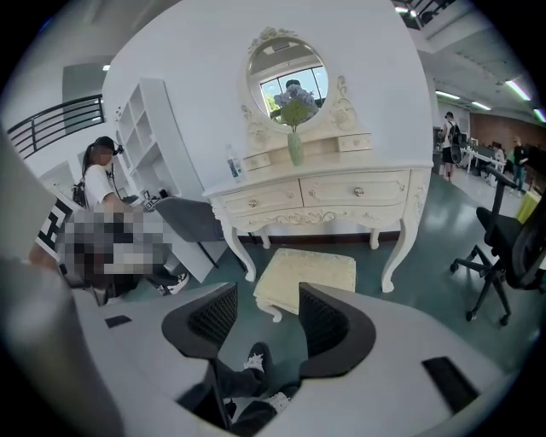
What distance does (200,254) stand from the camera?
1.090 m

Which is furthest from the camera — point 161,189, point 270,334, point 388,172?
point 161,189

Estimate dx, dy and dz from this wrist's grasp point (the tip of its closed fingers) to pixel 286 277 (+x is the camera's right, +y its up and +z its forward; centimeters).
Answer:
(5.8, -17.6, 36.0)

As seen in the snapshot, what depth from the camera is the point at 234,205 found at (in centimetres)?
56.9

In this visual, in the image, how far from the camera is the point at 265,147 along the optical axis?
749 mm

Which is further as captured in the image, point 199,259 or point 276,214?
point 199,259

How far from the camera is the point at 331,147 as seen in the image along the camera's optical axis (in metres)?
0.595

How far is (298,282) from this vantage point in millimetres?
435

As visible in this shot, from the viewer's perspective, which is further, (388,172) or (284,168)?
(284,168)

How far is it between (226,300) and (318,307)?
72 millimetres

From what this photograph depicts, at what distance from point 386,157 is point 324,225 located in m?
0.709

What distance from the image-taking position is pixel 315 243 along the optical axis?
3.633 ft

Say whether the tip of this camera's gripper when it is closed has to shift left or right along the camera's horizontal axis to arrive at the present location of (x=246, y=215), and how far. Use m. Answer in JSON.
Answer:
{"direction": "left", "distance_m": 0.113}

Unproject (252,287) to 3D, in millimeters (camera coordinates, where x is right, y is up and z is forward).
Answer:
(-155, -532, 919)

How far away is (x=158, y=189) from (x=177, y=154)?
76.2 centimetres

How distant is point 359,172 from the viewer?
13.85 inches

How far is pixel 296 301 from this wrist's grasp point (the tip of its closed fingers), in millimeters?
376

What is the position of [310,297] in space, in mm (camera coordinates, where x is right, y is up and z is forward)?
(29, -60, 87)

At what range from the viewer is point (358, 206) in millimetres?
409

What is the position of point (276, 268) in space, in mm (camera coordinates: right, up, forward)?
(16, -209, 515)

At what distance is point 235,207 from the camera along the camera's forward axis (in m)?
0.576

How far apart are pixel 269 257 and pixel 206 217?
26.04 inches

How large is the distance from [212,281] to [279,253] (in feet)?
2.815

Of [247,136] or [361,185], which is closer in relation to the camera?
[361,185]

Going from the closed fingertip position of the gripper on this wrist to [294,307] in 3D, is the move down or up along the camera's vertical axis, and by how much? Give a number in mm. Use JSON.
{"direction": "down", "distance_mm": 257}

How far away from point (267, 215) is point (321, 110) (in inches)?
25.13

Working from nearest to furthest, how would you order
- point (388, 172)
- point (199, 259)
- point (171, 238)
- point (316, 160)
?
point (388, 172), point (316, 160), point (171, 238), point (199, 259)
